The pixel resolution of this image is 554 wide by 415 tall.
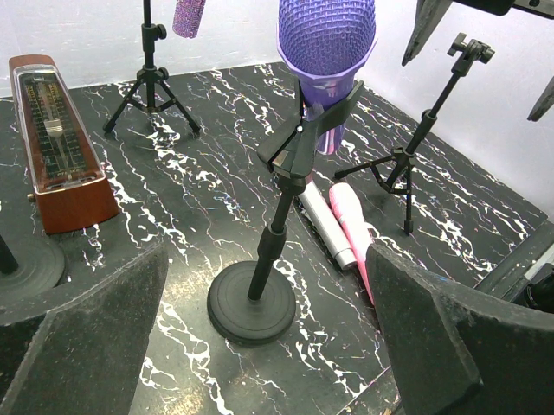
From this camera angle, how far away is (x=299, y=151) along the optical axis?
215mm

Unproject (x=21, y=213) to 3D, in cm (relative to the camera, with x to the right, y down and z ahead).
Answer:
(-33.0, 0.4, 44.4)

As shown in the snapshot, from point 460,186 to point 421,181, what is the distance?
91 mm

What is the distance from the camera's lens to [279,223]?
30.5cm

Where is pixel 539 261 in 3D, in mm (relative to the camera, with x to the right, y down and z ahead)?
(478, 91, 594)

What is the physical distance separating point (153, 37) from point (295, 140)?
43.8 centimetres

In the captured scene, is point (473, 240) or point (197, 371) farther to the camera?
point (473, 240)

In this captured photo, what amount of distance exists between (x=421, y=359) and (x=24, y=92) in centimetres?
40.4

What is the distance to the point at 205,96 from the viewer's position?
72.4cm

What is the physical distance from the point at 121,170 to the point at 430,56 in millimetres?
733

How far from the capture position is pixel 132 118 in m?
0.624

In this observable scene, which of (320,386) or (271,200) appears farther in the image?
(271,200)

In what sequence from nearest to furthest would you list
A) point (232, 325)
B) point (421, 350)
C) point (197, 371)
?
point (421, 350) → point (197, 371) → point (232, 325)

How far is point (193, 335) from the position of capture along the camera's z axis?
1.258 feet

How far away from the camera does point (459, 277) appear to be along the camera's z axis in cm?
52.4

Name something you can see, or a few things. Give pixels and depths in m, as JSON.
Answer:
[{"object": "stand", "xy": [275, 229], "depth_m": 0.313}]

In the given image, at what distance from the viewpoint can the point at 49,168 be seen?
390 millimetres

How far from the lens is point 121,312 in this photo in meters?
0.104
